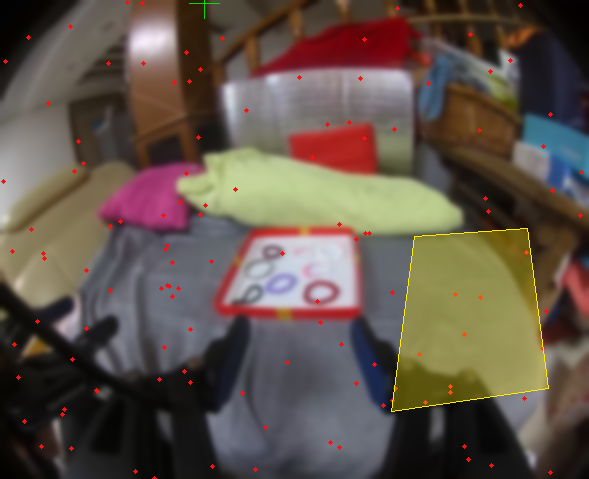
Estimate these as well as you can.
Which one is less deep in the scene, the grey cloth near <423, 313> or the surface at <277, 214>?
the grey cloth near <423, 313>

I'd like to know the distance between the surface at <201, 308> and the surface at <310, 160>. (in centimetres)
approximately 86.3 centimetres

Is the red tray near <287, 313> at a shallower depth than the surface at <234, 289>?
yes

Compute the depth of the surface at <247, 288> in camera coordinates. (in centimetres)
approximately 46.0 centimetres

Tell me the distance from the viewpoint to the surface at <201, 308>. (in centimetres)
approximately 42.6 centimetres

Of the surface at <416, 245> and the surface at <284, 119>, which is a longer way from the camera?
the surface at <284, 119>

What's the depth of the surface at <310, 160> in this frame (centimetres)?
approximately 101.4 centimetres

